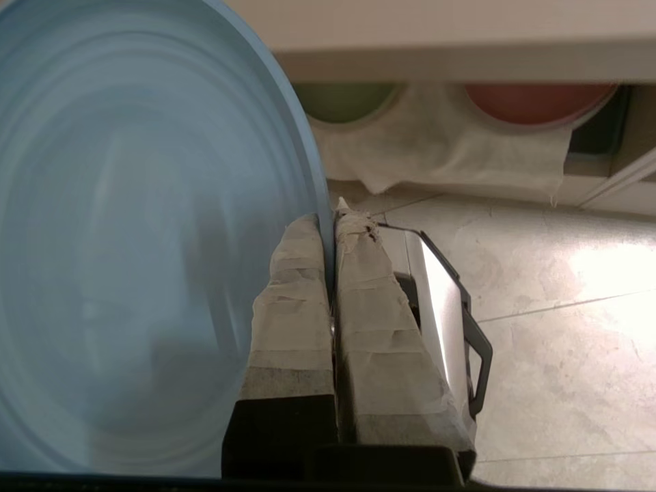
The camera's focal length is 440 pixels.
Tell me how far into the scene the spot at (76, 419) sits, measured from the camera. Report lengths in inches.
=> approx. 7 inches
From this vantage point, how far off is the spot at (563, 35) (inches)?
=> approx. 9 inches
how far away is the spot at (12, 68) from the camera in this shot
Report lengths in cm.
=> approx. 17 centimetres
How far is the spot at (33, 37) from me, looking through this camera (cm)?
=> approx. 16 centimetres
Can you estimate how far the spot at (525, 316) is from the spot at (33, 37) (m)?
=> approx. 1.10 metres
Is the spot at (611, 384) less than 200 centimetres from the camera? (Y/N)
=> Y
